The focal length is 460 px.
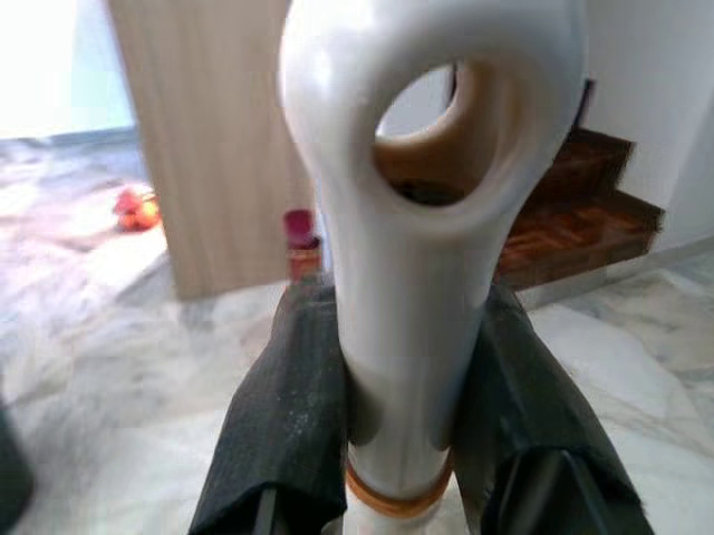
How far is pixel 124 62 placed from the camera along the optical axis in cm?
101.0

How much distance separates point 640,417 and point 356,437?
1186mm

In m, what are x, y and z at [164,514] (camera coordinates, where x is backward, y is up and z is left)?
(-0.857, -0.472, 0.374)

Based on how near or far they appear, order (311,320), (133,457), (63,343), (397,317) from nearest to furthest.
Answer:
(397,317) → (311,320) → (133,457) → (63,343)

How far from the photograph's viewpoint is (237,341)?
4.052ft

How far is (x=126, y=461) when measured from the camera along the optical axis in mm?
932

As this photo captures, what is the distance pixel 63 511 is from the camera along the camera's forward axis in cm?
86.6

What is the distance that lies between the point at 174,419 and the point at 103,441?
14.6 centimetres

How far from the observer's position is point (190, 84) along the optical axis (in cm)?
107.8

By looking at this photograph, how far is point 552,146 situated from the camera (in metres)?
0.070

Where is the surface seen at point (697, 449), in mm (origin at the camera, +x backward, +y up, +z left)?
(-961, -390, -711)

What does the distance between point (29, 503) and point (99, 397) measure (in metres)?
0.239

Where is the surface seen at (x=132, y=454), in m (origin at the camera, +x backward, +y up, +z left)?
(-0.945, -0.395, 0.480)

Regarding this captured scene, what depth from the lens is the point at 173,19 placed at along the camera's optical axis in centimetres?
100.1

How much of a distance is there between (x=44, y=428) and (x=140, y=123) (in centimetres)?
72.5

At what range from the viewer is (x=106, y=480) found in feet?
2.963

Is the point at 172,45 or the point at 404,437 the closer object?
the point at 404,437

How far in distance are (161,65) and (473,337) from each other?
1.180m

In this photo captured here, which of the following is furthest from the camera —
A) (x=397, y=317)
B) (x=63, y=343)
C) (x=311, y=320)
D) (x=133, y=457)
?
(x=63, y=343)

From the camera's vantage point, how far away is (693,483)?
2.952ft

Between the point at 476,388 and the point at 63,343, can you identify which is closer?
the point at 476,388

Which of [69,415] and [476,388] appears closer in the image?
[476,388]

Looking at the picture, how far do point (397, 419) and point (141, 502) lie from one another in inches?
39.70
